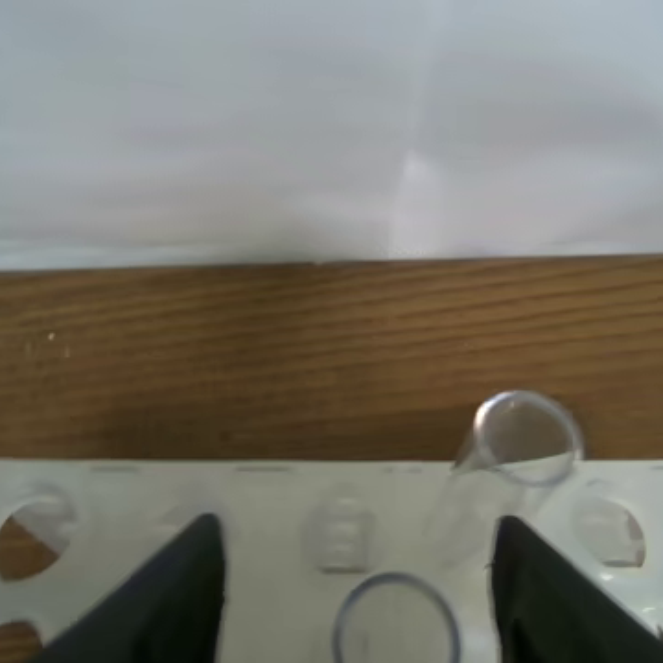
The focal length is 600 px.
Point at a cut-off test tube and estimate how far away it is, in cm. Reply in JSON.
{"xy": [398, 623], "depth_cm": 11.6}
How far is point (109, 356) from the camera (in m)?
0.25
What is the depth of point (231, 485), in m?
0.13
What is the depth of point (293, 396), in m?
0.24
